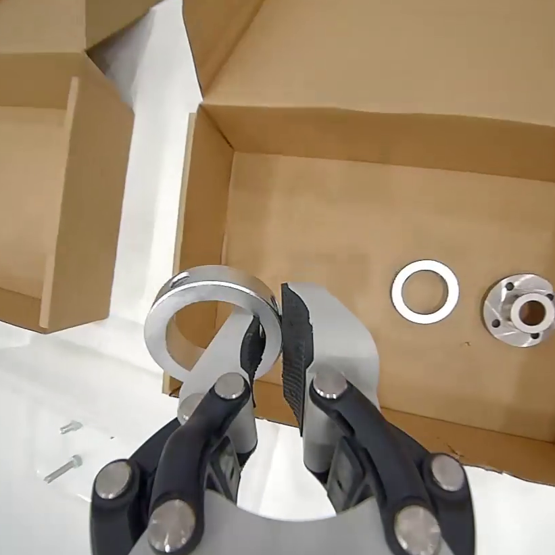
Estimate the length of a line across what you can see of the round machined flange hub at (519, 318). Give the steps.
Real size ≈ 5.7 cm
Edge pixels: (519, 274), (519, 347)
Size in pixels = 347 − 274 = 73 px
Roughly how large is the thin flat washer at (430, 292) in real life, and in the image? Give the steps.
Real size ≈ 5.3 cm
Edge pixels: (391, 292), (459, 292)
Size in pixels = 459 − 391 = 68 px
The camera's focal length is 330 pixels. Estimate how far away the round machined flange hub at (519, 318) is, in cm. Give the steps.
Depth = focal length × real size / size in pixels = 330 × 5.7 / 73 = 25.8 cm
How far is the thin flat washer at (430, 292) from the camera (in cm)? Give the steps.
Depth = focal length × real size / size in pixels = 330 × 5.3 / 68 = 25.7 cm
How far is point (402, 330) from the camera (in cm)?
27.5
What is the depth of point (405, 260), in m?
0.27
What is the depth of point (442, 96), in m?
0.20
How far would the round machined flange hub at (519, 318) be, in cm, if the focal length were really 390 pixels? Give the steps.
Depth = focal length × real size / size in pixels = 390 × 5.7 / 73 = 30.5 cm
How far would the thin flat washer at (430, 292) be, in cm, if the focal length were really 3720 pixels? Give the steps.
Depth = focal length × real size / size in pixels = 3720 × 5.3 / 68 = 289.9 cm
